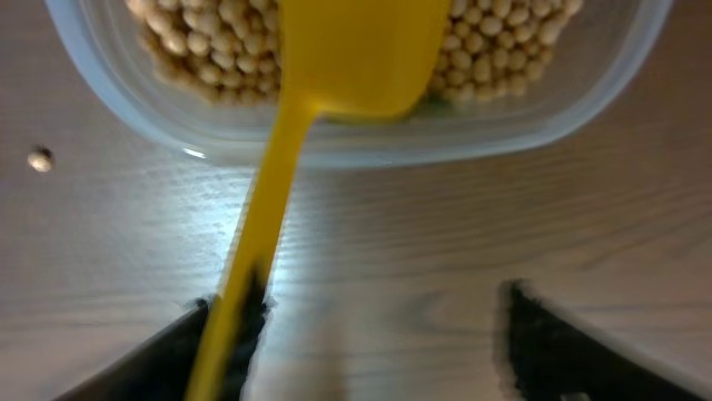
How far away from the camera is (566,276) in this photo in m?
0.25

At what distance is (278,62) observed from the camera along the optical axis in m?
0.12

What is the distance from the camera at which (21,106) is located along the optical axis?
0.15 meters

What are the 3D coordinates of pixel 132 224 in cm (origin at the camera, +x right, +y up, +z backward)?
(-11.3, -1.3, -18.5)

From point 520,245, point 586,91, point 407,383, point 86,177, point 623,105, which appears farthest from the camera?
point 407,383

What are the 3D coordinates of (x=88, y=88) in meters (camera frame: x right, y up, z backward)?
(-0.114, 0.047, -0.154)

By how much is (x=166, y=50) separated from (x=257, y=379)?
0.22m

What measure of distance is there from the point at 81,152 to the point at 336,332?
0.578 feet

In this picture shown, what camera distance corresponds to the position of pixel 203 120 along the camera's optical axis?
0.343 ft

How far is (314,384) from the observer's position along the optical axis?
0.26 meters

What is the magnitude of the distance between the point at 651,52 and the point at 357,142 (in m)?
0.18

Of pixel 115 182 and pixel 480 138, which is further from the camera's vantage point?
pixel 115 182

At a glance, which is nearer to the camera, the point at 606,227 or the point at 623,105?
the point at 623,105

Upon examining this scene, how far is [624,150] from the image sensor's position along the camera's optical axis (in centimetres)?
20.8

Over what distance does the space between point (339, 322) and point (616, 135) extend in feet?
0.66

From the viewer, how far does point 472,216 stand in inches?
8.41

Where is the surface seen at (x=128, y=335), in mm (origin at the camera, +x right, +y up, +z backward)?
(-136, -83, -216)

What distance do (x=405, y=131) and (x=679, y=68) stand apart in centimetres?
18.1

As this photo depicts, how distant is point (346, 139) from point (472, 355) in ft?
0.76

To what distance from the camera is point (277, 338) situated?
0.23m

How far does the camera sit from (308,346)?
0.796ft

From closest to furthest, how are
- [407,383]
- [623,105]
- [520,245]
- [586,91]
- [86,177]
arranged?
[586,91]
[86,177]
[623,105]
[520,245]
[407,383]

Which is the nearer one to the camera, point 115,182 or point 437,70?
point 437,70
